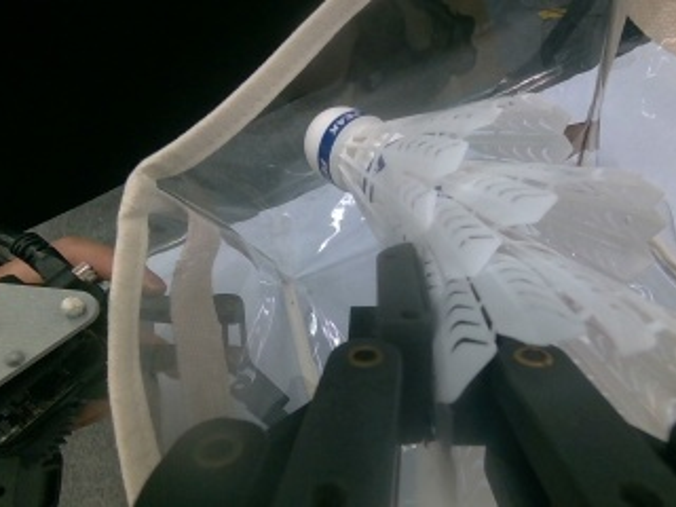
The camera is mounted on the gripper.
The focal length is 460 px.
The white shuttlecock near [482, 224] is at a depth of 11 centimeters.
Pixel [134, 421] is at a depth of 14 centimeters.
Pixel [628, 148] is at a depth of 33 centimeters.
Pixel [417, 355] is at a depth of 8 centimeters.
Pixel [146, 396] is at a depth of 15 centimeters.
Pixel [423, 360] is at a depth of 8 centimeters.
